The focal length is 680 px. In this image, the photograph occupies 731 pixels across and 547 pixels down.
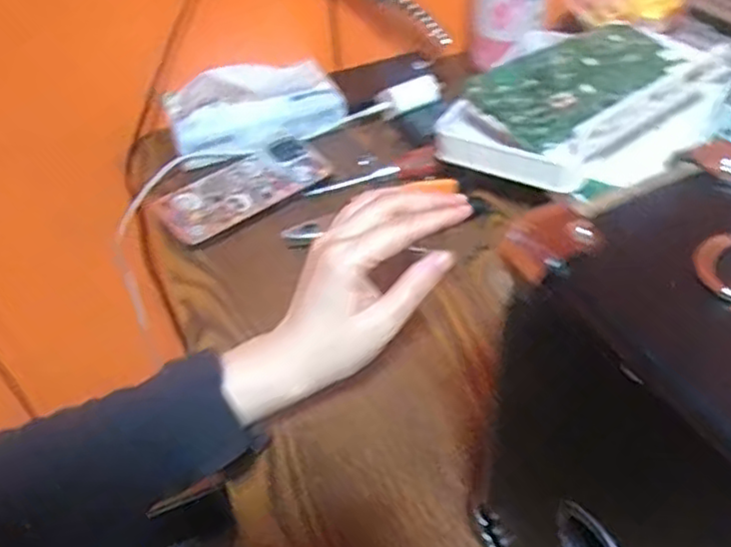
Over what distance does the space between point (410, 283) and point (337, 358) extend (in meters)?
0.06

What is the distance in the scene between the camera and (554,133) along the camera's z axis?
492 millimetres

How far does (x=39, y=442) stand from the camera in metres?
0.36

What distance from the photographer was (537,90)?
51.8 cm

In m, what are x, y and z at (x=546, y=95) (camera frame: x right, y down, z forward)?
(0.138, -0.136, 0.514)

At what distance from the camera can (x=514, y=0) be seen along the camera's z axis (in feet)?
2.01

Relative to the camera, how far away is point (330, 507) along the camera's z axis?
0.38 metres

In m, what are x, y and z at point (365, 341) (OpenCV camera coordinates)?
(0.000, 0.036, 0.358)

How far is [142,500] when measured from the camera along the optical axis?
37.4cm

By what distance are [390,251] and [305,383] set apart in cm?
8.4

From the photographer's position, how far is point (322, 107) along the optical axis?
609mm

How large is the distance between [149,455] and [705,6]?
0.56 metres

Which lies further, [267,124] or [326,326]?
[267,124]

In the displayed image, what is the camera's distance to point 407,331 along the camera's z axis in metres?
0.45

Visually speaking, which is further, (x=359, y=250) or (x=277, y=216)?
(x=277, y=216)

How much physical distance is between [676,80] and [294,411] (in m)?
0.36

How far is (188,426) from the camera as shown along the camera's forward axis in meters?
0.37

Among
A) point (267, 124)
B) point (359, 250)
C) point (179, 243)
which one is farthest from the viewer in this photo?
point (267, 124)

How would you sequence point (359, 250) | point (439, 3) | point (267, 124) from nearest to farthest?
1. point (359, 250)
2. point (267, 124)
3. point (439, 3)

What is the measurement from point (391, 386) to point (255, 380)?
107mm

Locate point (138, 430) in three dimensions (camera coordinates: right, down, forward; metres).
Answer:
(-0.121, 0.084, 0.366)

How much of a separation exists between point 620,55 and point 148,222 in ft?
1.32
